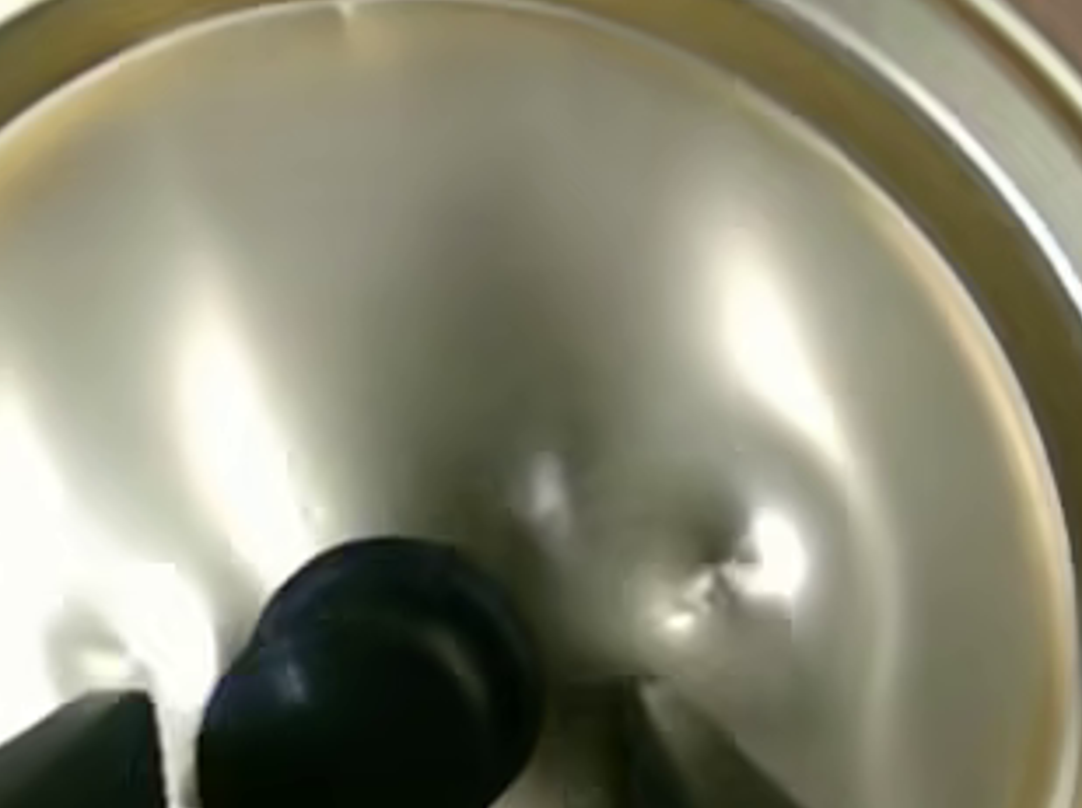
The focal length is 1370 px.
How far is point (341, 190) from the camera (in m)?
0.15
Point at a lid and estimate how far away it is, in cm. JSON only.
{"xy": [197, 201], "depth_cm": 15.1}
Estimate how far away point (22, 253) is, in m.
0.15
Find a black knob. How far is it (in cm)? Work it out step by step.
Location: (376, 711)
Opposite edges: (250, 645), (489, 804)
Size in pixels = √((489 − 250)² + (804 − 645)²) = 287 px
Real size ≈ 2.3 cm
Depth = focal length × real size / size in pixels = 1370 × 2.3 / 287 = 11.0 cm
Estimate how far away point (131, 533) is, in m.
0.15
